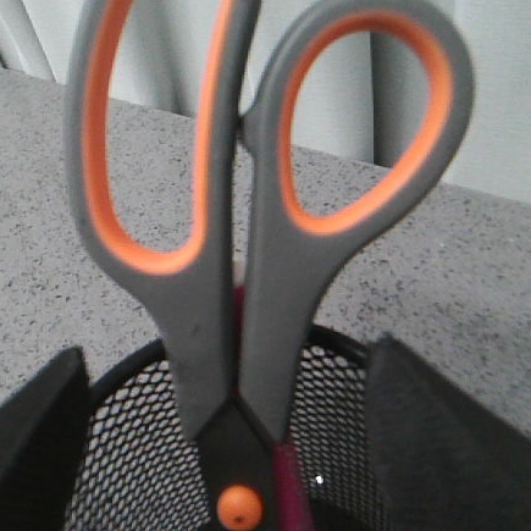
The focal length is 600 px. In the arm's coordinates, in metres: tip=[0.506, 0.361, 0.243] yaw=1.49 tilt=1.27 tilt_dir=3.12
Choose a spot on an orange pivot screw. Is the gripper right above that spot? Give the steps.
Orange pivot screw: pixel (241, 507)
Spot straight below the gripper: (240, 401)
Error right in the image ≈ -0.004 m
Error up in the image ≈ -0.009 m
Image right, in the arm's axes = (cos(yaw), sin(yaw)) = (cos(1.49), sin(1.49)) = (0.081, 0.997)
Image up, in the arm's axes = (-sin(yaw), cos(yaw)) = (-0.997, 0.081)
Move = error right · image right + error up · image up = -0.004 · (0.081, 0.997) + (-0.009) · (-0.997, 0.081) = (0.009, -0.005) m
New position = tip + move = (0.506, 0.361) + (0.009, -0.005) = (0.515, 0.356) m
Length of the move = √(0.009² + (-0.005)²) = 0.010 m
Lined up (within 0.02 m)? 0.010 < 0.02, so yes
